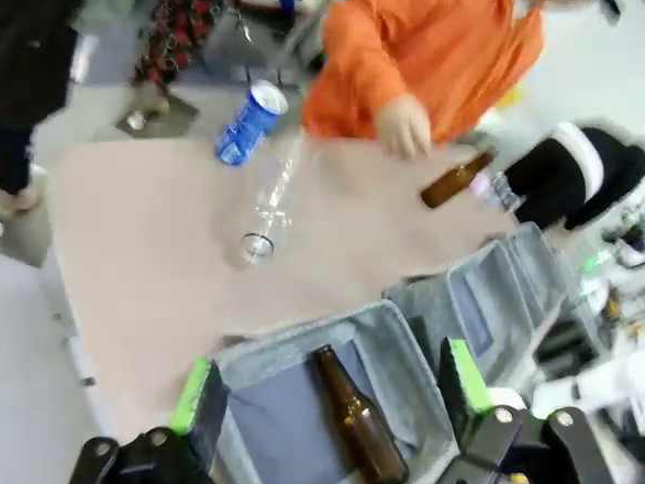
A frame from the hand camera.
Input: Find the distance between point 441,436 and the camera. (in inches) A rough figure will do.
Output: Point 441,436 is at a depth of 19 in.
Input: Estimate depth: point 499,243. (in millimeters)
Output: Relative to the camera, point 499,243 sits at a depth of 736 mm.
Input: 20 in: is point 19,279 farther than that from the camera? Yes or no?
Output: Yes
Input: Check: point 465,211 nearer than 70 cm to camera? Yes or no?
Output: No
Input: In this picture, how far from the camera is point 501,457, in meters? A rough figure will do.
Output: The range from the camera to point 501,457 is 0.08 m.
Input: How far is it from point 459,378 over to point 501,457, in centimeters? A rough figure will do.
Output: Going straight from point 459,378 to point 501,457 covers 4 cm.
